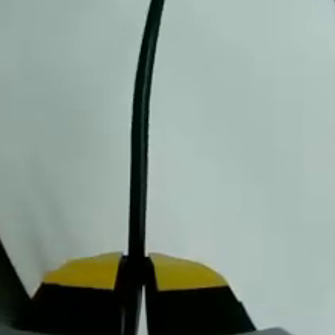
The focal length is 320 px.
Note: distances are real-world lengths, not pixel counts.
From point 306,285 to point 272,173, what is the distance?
101 mm

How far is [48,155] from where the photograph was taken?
0.176m

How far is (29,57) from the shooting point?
0.173 metres

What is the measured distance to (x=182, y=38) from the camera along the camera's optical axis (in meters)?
0.208

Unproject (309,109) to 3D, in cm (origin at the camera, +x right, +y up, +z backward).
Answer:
(11.7, 4.4, -24.4)

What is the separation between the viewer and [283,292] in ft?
0.750

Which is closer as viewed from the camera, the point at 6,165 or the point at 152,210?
the point at 6,165

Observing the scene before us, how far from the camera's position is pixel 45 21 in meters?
0.176

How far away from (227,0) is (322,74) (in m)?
0.106

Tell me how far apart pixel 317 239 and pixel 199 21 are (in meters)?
0.194

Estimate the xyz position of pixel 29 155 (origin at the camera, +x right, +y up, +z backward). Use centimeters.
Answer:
(-7.8, 0.5, -17.2)

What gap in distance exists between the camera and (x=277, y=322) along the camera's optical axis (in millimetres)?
226

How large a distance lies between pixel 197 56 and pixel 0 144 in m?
0.140

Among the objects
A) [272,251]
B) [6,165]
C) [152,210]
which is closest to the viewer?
[6,165]

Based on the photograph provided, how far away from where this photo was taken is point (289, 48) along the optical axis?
0.241 meters

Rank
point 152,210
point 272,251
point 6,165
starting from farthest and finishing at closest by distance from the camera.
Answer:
point 272,251 > point 152,210 > point 6,165

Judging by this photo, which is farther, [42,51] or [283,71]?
[283,71]

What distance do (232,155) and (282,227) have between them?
0.070 meters

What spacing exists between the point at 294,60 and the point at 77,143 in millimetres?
184

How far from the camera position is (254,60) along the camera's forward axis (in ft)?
0.746

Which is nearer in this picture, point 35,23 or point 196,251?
point 35,23

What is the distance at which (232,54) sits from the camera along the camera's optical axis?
0.723ft

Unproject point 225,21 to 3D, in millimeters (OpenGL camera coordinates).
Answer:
(45, 106, -221)
